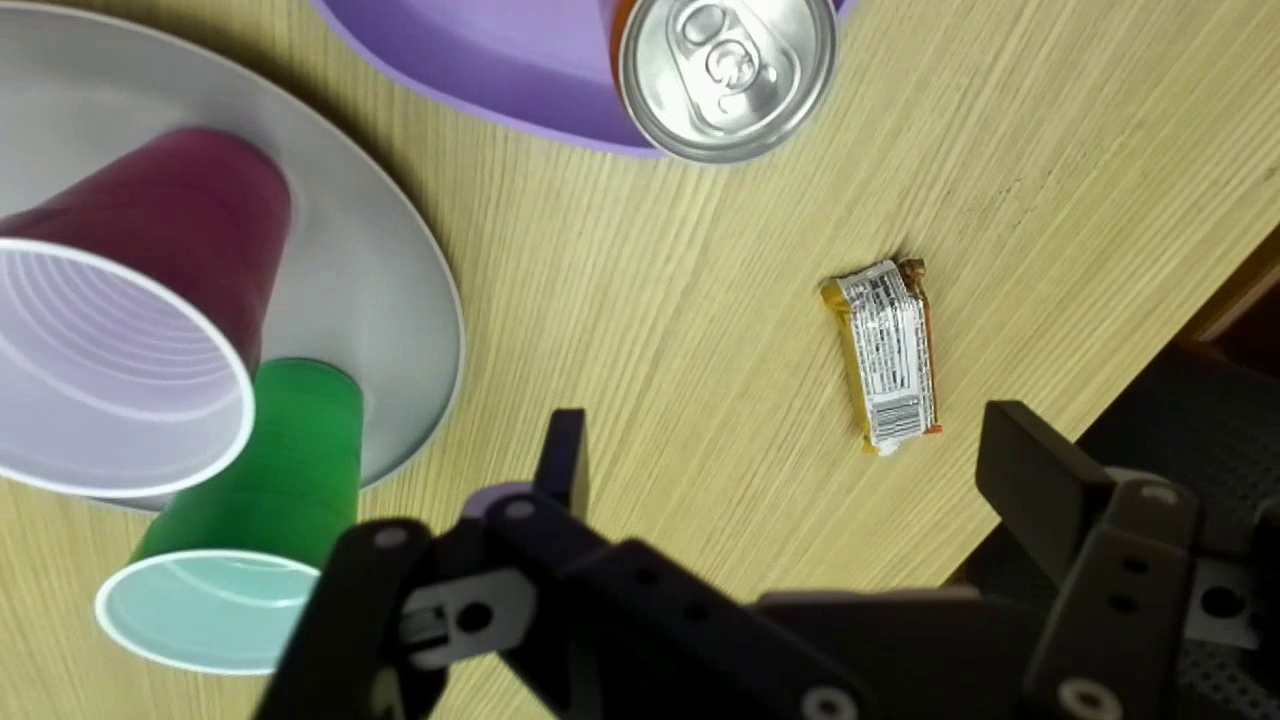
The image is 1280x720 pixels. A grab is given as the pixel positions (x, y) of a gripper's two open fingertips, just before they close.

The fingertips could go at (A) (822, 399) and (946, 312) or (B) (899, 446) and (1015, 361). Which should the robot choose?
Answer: A

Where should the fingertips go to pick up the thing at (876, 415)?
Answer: [[826, 378], [941, 340]]

